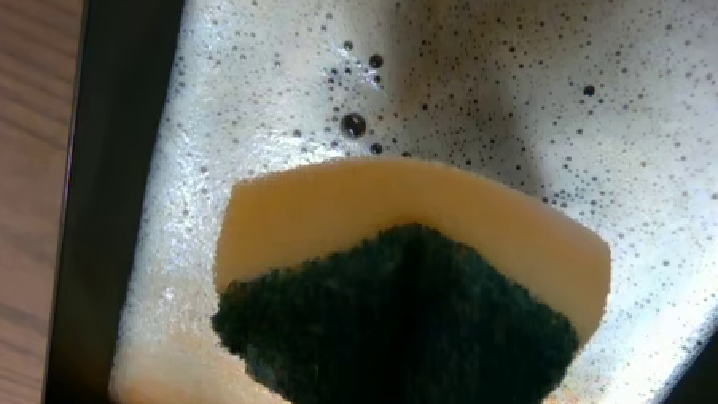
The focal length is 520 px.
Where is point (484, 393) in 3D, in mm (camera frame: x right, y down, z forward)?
(17, 25, 67)

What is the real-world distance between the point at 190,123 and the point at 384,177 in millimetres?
95

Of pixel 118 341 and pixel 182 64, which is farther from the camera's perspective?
pixel 118 341

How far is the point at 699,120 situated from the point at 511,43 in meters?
0.055

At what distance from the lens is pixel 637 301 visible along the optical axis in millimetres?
152

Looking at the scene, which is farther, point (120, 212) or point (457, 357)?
point (120, 212)

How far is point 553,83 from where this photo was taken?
0.136m

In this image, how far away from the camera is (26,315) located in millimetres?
194

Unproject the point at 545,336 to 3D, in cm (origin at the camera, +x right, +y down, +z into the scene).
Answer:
(2.5, 1.8, 6.6)

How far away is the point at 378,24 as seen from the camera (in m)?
0.137

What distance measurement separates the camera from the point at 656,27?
127 mm

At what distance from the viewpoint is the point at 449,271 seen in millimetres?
65

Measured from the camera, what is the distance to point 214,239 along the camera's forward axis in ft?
0.538

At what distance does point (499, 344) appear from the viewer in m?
0.066

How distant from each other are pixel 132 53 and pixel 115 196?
40 millimetres

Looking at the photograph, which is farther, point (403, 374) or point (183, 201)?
point (183, 201)

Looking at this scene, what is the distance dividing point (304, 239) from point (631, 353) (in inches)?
5.33
